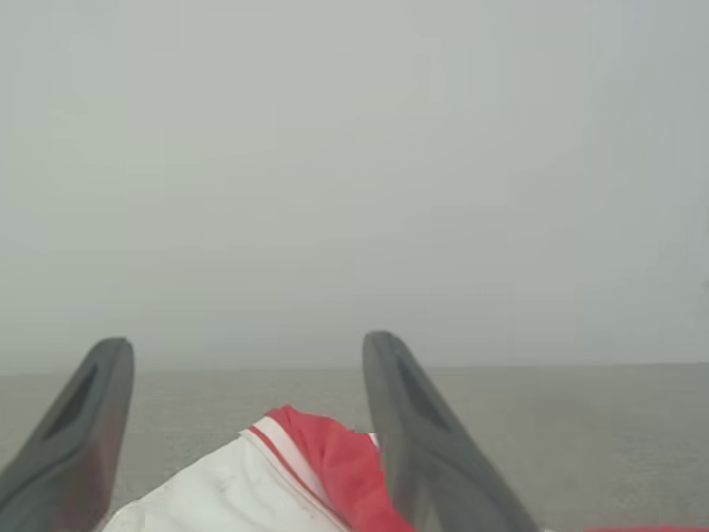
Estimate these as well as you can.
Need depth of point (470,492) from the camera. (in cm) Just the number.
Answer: 7.3
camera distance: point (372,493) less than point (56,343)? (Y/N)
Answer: Y.
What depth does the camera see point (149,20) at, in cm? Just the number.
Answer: 49.4
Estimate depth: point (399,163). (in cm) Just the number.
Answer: 61.2
